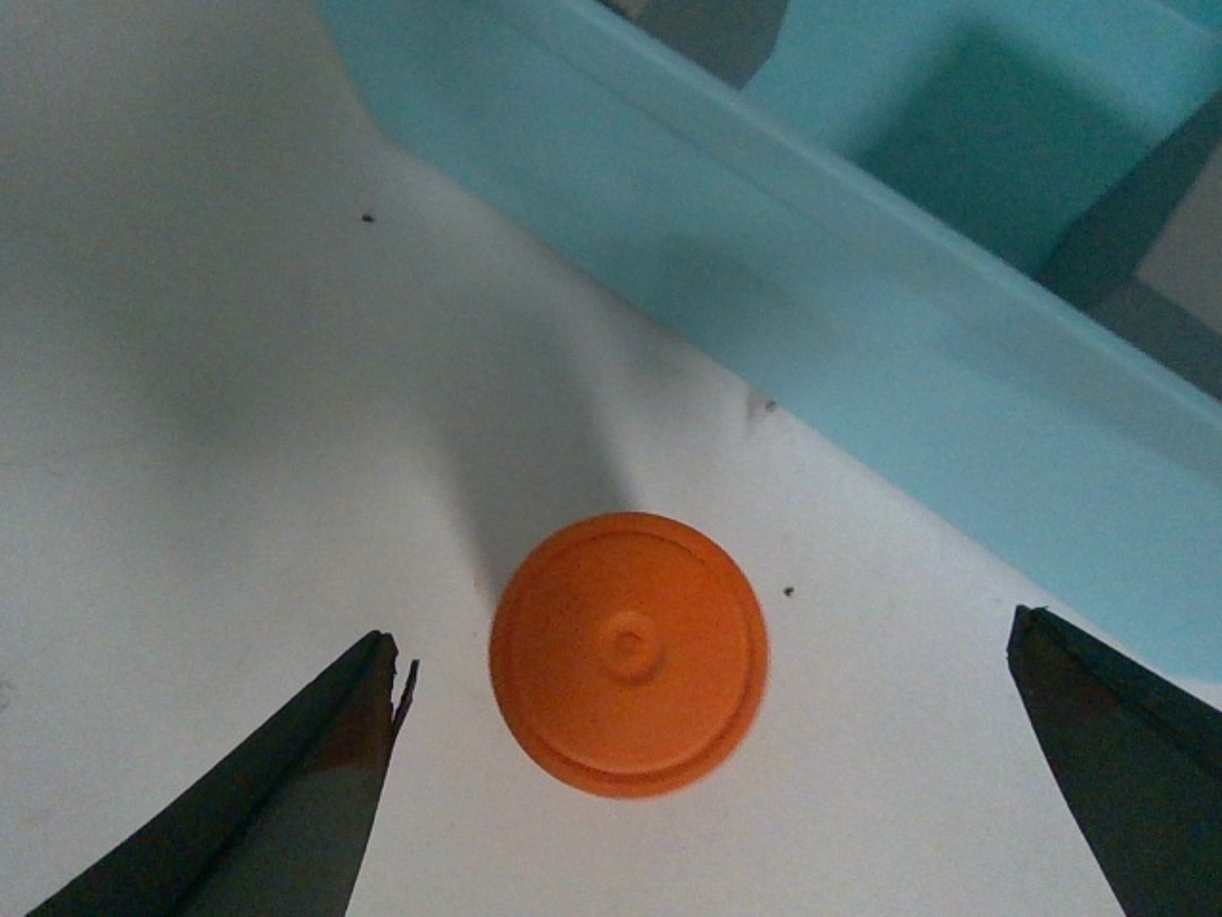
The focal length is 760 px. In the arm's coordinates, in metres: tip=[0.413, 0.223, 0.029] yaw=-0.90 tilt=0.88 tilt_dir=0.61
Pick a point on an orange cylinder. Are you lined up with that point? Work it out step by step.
Orange cylinder: at (629, 652)
Going straight down, the gripper lands at: (648, 659)
Offset right in the image ≈ -0.003 m
Offset up in the image ≈ 0.001 m
Image right, in the arm's axes = (cos(yaw), sin(yaw)) = (cos(-0.90), sin(-0.90)) = (0.622, -0.783)
Image up, in the arm's axes = (-sin(yaw), cos(yaw)) = (0.783, 0.622)
Move = offset right * image right + offset up * image up = -0.003 * (0.622, -0.783) + 0.001 * (0.783, 0.622) = (-0.001, 0.003) m
Target = tip + move = (0.413, 0.223) + (-0.001, 0.003) = (0.412, 0.226) m
Length of the move = sqrt((-0.001)^2 + 0.003^2) = 0.003 m
Lined up (within 0.02 m)? 0.003 < 0.02, so yes
